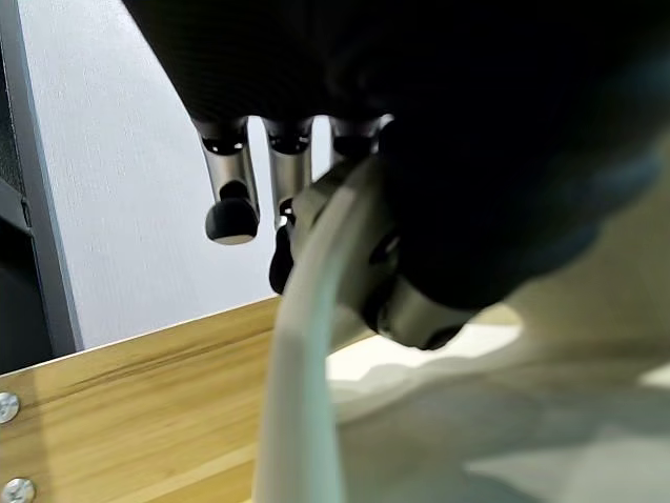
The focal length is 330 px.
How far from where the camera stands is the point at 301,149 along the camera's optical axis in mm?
122

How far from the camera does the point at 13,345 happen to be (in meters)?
0.138

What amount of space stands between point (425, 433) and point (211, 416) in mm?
79

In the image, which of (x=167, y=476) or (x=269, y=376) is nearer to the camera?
(x=269, y=376)

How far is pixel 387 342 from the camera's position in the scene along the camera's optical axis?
14.7 centimetres

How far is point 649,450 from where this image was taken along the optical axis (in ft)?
0.342

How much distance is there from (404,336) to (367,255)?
25 millimetres

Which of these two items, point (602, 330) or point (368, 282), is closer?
point (368, 282)

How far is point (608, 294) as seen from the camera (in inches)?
5.00

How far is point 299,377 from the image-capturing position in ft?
0.195

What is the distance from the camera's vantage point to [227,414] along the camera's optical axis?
0.120 metres

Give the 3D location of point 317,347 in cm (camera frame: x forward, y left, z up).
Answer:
(6.3, 0.3, -1.9)

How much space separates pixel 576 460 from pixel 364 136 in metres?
0.138

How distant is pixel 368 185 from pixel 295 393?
4.3cm

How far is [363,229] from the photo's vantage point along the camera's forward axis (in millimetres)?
69

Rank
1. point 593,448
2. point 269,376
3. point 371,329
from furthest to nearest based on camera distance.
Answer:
point 593,448, point 371,329, point 269,376

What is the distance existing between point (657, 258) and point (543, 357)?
0.057 meters

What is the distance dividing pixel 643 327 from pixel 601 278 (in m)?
0.025

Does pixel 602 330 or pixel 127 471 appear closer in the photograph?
pixel 127 471

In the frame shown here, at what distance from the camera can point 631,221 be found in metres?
0.112

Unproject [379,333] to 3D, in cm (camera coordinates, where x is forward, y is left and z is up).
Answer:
(9.2, -1.3, -2.4)

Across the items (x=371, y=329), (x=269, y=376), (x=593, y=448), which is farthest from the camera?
(x=593, y=448)

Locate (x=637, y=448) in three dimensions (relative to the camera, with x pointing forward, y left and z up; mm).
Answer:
(107, -106, -69)
